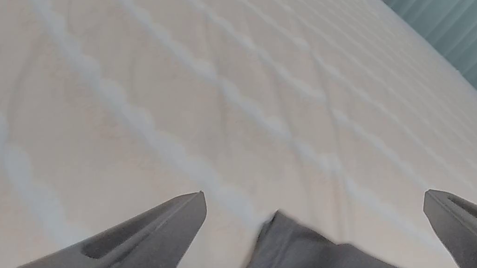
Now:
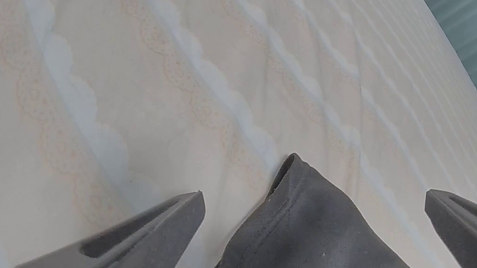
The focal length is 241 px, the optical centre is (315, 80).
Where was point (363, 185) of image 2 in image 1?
[357, 209]
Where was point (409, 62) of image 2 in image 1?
[378, 66]
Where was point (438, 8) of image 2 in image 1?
[397, 3]
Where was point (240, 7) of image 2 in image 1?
[186, 66]
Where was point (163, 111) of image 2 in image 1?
[128, 195]
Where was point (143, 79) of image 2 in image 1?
[102, 168]
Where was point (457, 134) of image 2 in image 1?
[447, 121]
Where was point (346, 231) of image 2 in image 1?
[349, 262]
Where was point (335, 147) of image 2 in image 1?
[317, 180]
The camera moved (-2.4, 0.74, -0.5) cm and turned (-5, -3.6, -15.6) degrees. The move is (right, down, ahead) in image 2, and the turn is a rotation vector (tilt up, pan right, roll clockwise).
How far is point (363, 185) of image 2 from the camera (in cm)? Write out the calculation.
Same point in image 1: (357, 209)
Lens distortion: too large to triangulate
Depth ≈ 20.4 cm
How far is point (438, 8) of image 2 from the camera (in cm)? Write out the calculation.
Same point in image 1: (397, 3)
Lens distortion: too large to triangulate
Depth ≈ 134.5 cm
